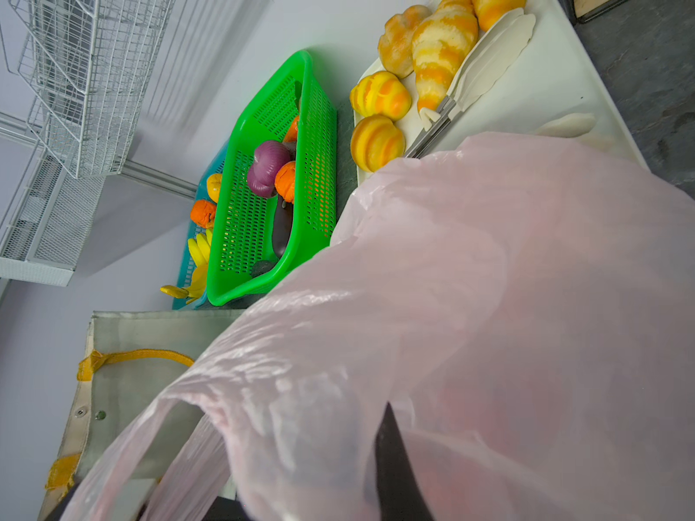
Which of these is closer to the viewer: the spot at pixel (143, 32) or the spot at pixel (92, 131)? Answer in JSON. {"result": "spot at pixel (143, 32)"}
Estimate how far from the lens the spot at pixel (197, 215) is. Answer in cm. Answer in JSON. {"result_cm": 74.8}
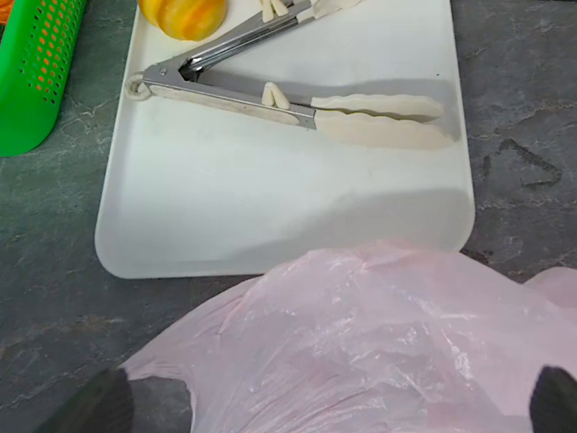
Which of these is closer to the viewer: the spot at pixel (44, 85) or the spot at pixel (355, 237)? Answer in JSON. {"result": "spot at pixel (355, 237)"}
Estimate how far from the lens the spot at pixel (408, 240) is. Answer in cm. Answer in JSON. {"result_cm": 30.2}
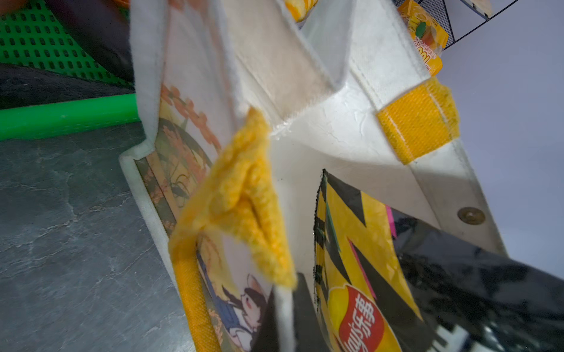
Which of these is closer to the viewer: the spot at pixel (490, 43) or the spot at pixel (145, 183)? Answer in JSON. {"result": "spot at pixel (145, 183)"}
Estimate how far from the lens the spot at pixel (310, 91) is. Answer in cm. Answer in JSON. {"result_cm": 9.1}
